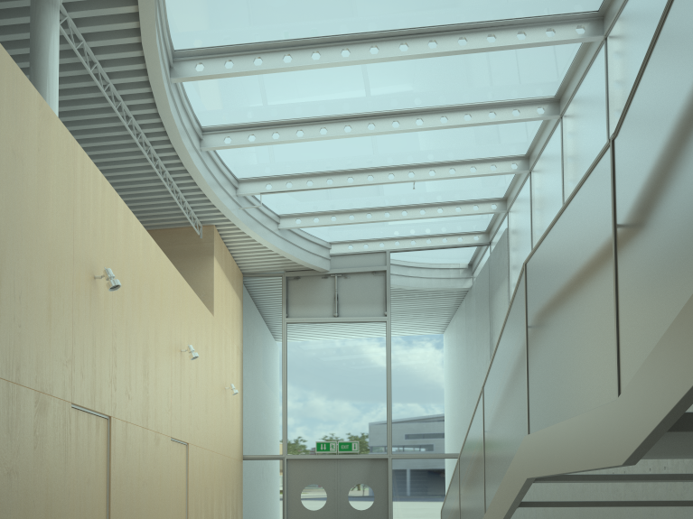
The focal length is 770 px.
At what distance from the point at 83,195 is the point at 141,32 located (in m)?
1.64

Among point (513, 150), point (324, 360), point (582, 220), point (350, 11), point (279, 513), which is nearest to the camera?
point (582, 220)

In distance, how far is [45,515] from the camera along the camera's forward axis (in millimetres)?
5032

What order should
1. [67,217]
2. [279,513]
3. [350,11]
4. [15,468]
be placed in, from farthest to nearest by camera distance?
1. [279,513]
2. [350,11]
3. [67,217]
4. [15,468]

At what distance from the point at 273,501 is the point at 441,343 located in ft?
14.4

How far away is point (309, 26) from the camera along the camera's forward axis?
333 inches

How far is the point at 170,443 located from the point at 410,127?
4926 mm

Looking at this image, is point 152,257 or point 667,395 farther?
point 152,257

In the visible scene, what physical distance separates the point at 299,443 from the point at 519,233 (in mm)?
5423

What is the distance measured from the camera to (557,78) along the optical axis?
32.5 feet

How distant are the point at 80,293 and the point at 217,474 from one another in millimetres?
6022

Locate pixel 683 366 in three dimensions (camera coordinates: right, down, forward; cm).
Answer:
(99, 31, 227)

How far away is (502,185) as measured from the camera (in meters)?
13.1

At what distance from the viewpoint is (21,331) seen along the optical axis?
499 cm

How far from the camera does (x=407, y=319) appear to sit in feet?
48.7

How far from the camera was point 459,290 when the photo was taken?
15.0 metres

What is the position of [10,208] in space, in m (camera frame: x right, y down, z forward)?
(-2.12, -0.30, 5.05)

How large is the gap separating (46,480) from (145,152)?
4883 millimetres

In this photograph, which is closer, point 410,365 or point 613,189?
point 613,189

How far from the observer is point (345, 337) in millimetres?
14764

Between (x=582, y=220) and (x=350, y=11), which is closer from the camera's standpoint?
(x=582, y=220)

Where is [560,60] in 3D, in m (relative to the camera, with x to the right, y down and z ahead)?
(2.40, -2.13, 9.55)

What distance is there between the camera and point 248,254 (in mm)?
13901
